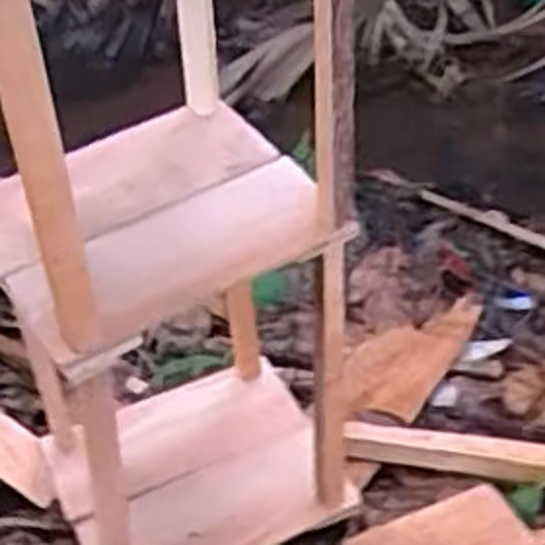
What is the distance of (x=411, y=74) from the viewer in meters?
2.03

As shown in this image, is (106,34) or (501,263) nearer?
(501,263)

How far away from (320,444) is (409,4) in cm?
130.3

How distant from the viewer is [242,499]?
1021mm

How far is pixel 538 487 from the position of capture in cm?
105.5

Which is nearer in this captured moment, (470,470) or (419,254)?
(470,470)

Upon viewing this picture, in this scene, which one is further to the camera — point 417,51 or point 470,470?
point 417,51

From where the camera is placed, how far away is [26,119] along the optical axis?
63.0cm

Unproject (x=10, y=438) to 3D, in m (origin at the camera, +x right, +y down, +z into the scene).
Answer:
(-0.255, 0.162, 1.083)

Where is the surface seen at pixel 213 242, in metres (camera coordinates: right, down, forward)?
(-0.044, -0.022, 0.811)

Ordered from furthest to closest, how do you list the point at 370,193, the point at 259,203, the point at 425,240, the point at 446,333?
the point at 370,193
the point at 425,240
the point at 446,333
the point at 259,203

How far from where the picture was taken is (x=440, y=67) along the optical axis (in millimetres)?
1992

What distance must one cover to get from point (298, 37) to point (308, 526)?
1212mm

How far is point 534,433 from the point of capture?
114.7cm

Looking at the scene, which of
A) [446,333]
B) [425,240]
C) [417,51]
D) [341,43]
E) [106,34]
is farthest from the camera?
[106,34]

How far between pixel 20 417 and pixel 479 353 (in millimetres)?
500

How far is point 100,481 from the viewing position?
894 millimetres

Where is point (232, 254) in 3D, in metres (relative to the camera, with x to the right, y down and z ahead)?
(-0.029, -0.014, 0.802)

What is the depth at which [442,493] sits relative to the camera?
42.00 inches

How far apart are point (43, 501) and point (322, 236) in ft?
1.38

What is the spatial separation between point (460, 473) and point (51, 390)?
15.99 inches

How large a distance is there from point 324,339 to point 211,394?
0.914 ft

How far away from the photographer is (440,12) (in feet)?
6.92
